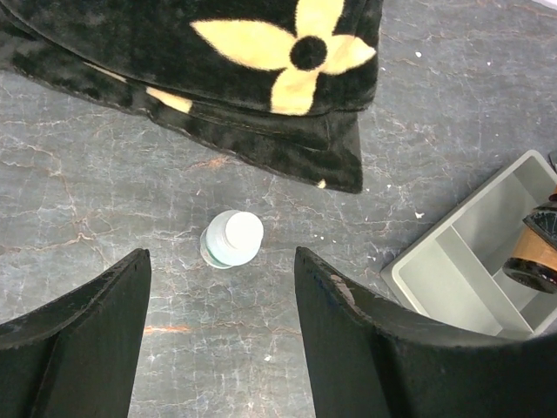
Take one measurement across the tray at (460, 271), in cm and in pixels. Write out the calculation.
Real size ~ 14.7 cm
Edge pixels: (454, 208), (551, 322)
Apparent size = sqrt((551 - 454)**2 + (322 - 208)**2) = 150 px
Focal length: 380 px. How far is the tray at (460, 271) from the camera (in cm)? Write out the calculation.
Distance = focal length * real size / apparent size = 380 * 14.7 / 150 = 37.2 cm
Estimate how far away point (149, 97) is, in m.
0.378
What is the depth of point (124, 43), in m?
0.309
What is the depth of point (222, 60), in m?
0.312
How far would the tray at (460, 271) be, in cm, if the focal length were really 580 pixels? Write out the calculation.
Distance = focal length * real size / apparent size = 580 * 14.7 / 150 = 56.8 cm
